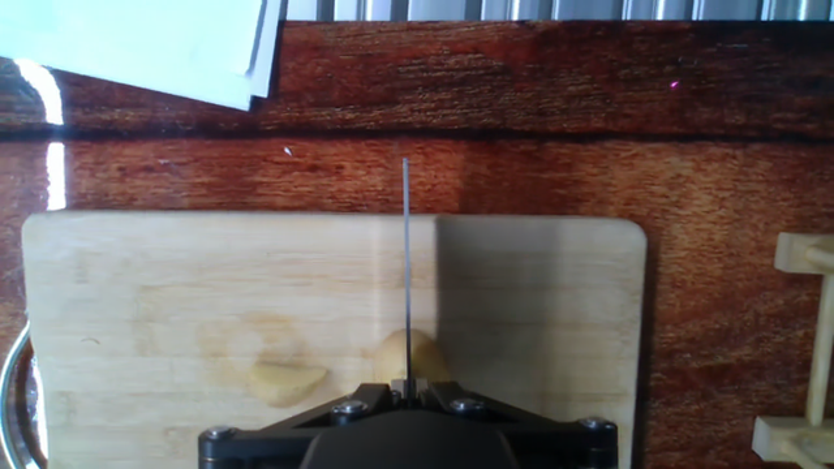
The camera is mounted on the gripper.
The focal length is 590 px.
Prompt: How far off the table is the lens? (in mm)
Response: It's 330 mm up.

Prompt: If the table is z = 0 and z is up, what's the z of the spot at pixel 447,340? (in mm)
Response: It's 18 mm up.

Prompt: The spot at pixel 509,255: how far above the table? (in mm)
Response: Its height is 17 mm.

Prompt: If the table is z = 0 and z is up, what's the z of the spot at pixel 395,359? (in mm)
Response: It's 36 mm up.

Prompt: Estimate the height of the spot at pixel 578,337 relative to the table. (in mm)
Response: It's 18 mm up.

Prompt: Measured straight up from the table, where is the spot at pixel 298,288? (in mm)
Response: It's 18 mm up.

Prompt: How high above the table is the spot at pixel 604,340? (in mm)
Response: It's 18 mm up.

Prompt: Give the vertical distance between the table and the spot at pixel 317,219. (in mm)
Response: Its height is 16 mm.

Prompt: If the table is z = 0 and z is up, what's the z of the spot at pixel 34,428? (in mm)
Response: Its height is 0 mm.

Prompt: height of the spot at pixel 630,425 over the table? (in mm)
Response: It's 17 mm up.

